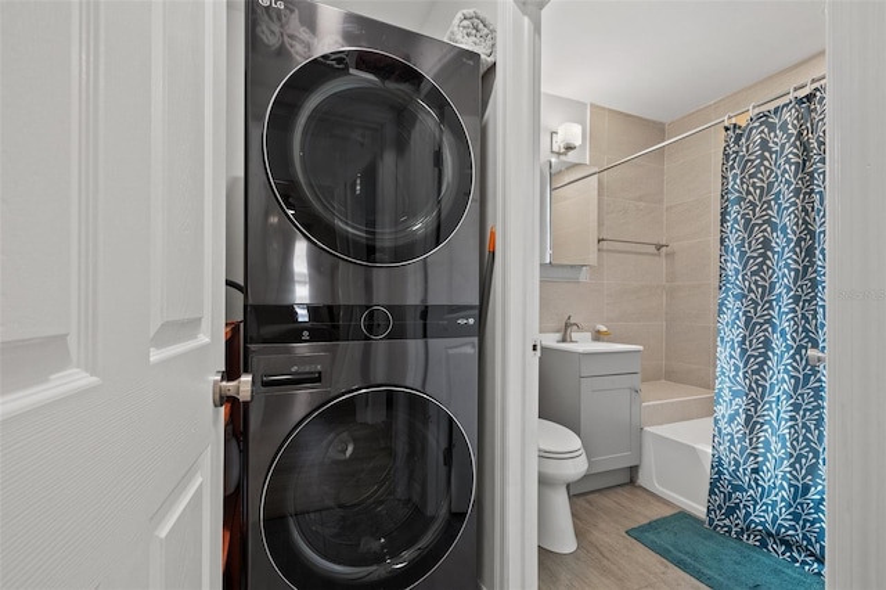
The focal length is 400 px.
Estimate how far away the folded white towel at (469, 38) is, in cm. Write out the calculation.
Endpoints: (450, 23), (495, 63)
Physical size ≈ 20.4 cm
Apparent size = √((495 - 450)² + (63 - 23)²) = 60 px
Depth = focal length × physical size / apparent size = 400 × 20.4 / 60 = 136.0 cm
